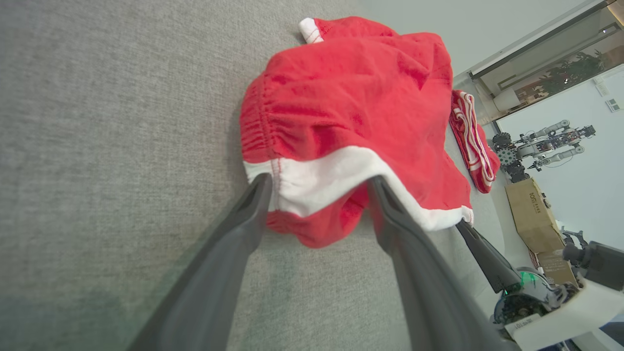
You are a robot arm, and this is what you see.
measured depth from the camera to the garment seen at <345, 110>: 121 millimeters
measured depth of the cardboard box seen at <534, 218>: 2097 millimeters
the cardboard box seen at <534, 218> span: 686 millimeters
